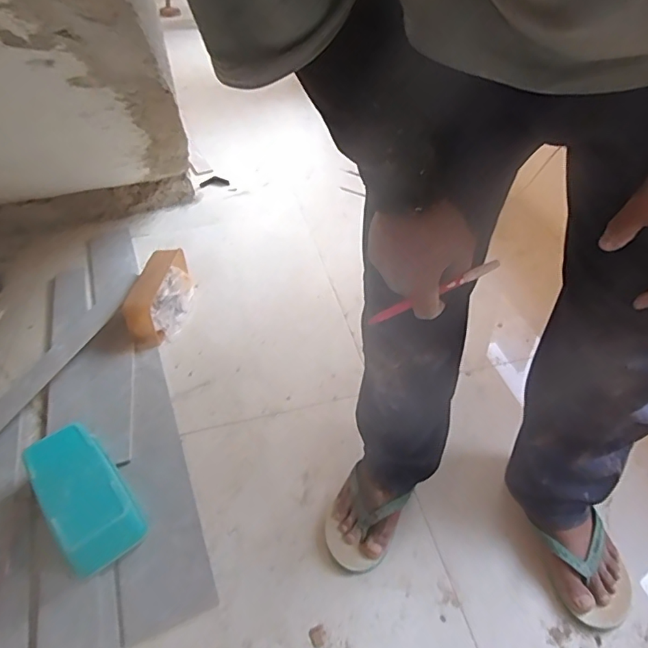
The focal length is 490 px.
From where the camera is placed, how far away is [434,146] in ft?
1.46

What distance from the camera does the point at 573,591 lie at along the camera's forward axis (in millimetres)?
703

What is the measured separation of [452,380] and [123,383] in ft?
2.43

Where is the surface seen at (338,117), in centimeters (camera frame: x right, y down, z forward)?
(1.3, -18.1, 43.3)

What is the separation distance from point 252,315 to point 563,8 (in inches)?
40.82

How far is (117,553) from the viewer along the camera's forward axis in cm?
78.9

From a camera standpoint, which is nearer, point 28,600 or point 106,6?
point 106,6

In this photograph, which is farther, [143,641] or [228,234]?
[228,234]

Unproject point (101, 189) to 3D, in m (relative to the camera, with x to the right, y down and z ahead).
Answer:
(-0.734, -0.442, 1.629)

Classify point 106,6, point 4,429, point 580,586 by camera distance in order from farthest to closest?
point 4,429 > point 580,586 > point 106,6

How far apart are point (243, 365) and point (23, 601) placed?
1.847 ft

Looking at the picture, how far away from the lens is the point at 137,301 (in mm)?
1121

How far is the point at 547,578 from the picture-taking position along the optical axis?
0.74 m

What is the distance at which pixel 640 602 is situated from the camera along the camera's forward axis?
713mm

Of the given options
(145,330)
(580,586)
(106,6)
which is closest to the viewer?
(106,6)

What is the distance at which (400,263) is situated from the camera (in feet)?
1.62

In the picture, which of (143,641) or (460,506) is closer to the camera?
(143,641)

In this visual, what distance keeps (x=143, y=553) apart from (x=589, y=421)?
0.70 meters

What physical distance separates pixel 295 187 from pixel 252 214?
20.7cm

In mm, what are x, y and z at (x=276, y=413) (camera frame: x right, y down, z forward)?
(-96, 183, 1010)

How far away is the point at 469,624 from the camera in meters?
0.71

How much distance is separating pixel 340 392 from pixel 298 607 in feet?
1.37

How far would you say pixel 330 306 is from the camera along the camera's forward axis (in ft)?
4.11
